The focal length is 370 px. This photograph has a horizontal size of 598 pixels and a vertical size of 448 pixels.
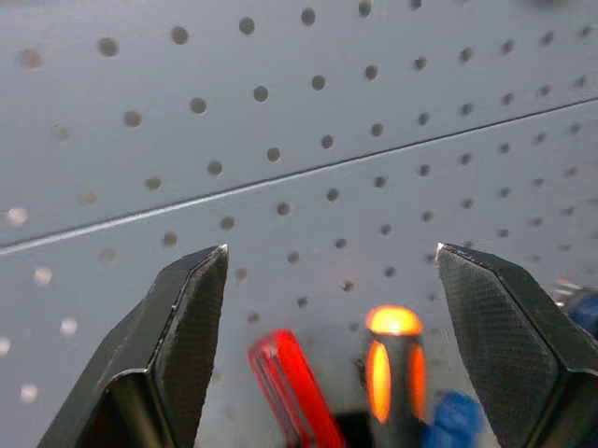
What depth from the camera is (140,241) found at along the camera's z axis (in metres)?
0.157

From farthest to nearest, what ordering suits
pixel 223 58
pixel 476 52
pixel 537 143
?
pixel 537 143 > pixel 476 52 > pixel 223 58

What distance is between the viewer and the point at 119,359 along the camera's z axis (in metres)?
0.061

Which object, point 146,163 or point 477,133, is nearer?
point 146,163

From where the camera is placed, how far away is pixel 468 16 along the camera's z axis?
171 millimetres

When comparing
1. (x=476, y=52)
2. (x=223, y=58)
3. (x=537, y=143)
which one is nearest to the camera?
(x=223, y=58)

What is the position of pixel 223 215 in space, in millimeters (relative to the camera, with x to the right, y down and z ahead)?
(-33, -5, 165)

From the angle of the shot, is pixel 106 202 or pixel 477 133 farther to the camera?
pixel 477 133

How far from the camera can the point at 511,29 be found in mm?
180

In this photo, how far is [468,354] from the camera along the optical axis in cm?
8.8

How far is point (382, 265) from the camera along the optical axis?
0.653 feet

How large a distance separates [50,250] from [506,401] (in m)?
0.163

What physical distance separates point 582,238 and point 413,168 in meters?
0.149

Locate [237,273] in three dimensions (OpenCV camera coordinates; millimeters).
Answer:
(-29, 22, 175)

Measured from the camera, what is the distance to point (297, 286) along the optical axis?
186 mm

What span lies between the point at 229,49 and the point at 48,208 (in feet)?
0.313

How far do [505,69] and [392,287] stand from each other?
0.128 metres

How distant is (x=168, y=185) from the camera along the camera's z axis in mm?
154

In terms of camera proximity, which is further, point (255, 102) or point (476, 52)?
point (476, 52)

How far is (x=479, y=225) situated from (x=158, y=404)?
20.1cm

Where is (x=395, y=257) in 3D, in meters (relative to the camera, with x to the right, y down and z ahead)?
(0.053, 0.017, 0.200)

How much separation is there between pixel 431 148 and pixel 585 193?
0.126 metres

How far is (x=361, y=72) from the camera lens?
6.46 inches
